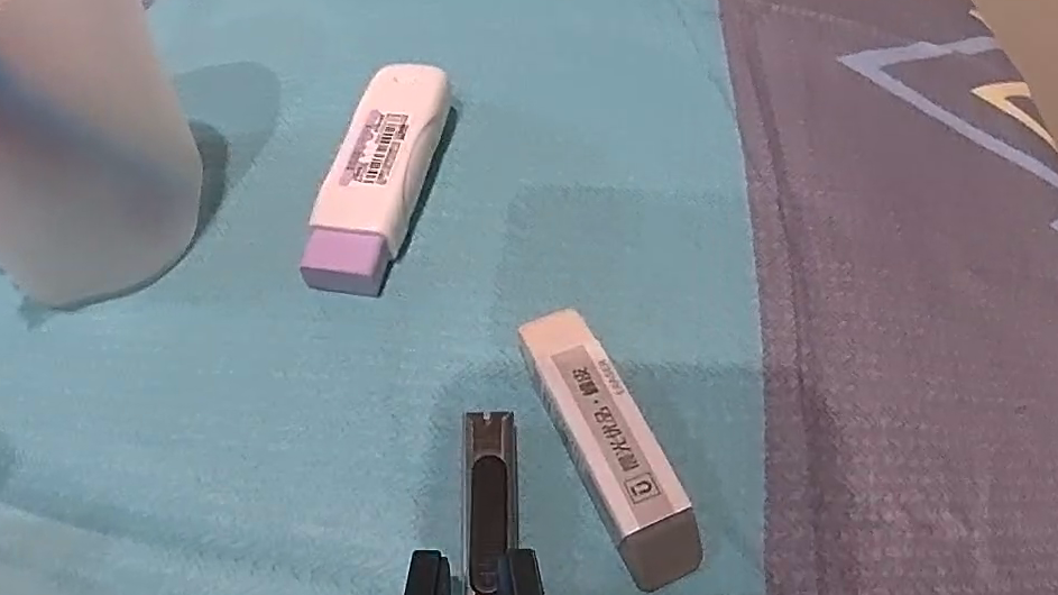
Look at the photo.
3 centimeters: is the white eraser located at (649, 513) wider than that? nope
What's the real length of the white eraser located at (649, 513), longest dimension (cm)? 6.4 centimeters
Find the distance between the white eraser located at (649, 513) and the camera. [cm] 13.1 centimeters
